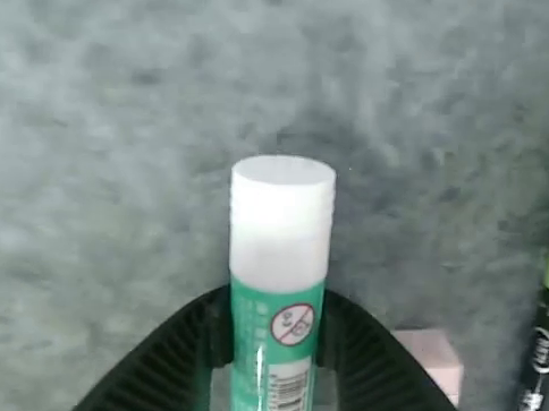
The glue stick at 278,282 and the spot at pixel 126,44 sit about 6 cm from each other.
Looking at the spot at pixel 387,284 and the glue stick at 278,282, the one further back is the spot at pixel 387,284.
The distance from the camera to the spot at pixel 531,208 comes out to 12 cm.
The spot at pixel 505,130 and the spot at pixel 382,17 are 4 cm apart.
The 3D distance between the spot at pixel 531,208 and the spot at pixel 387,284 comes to 4 cm.
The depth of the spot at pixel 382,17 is 11 cm.
